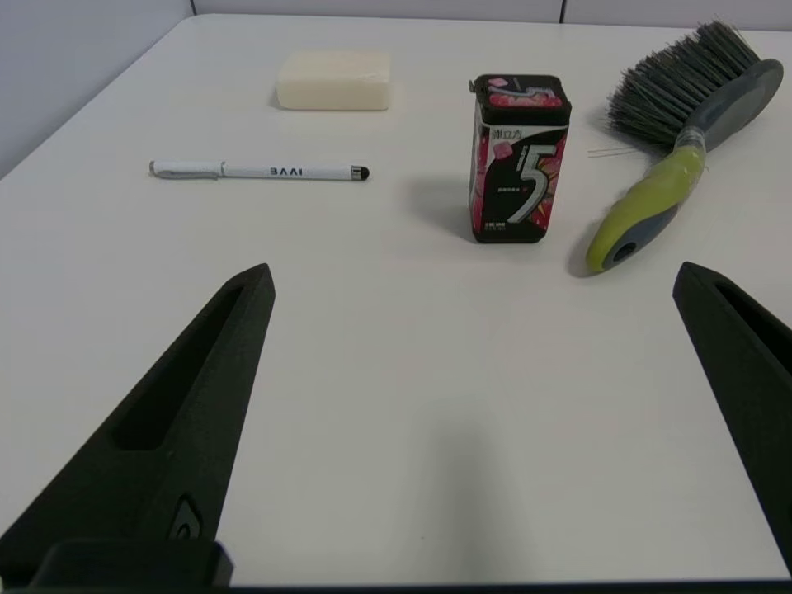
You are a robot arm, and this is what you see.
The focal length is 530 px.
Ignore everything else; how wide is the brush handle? 1.0 in.
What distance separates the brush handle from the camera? 10.9 in.
